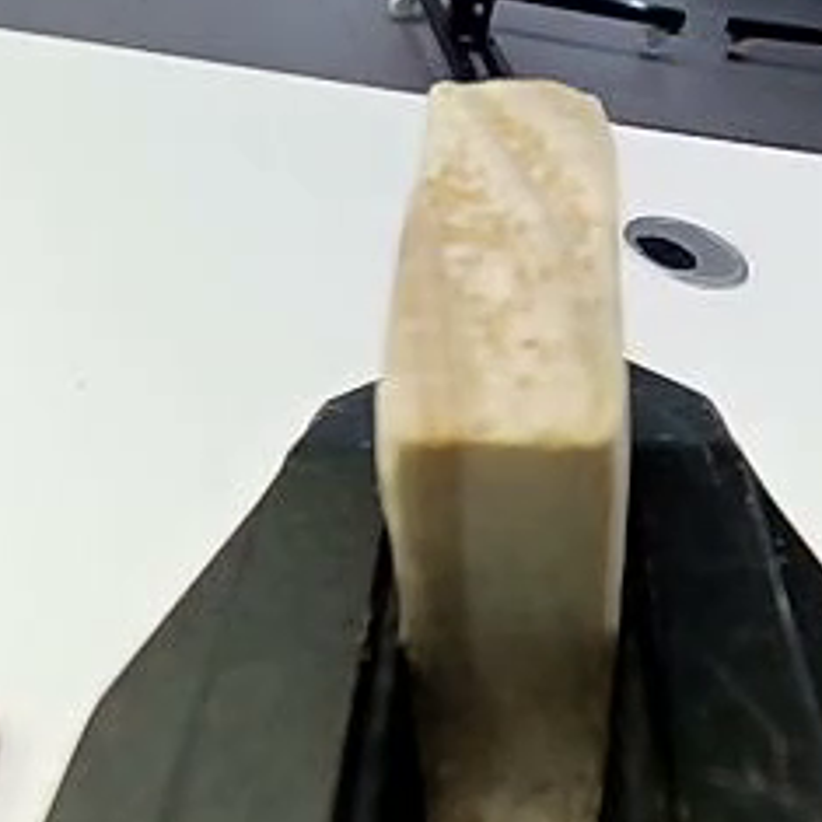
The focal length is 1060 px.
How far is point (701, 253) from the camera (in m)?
0.469
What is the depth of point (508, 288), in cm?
6.3
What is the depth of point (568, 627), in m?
0.062
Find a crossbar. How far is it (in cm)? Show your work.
Position in the image: (508, 337)
Endpoints: (393, 573), (620, 573)
Apparent span = 620 - 393 = 227 px
Real span ≈ 1.3 cm
Depth = focal length · real span / apparent span = 1060 · 1.3 / 227 = 6.1 cm
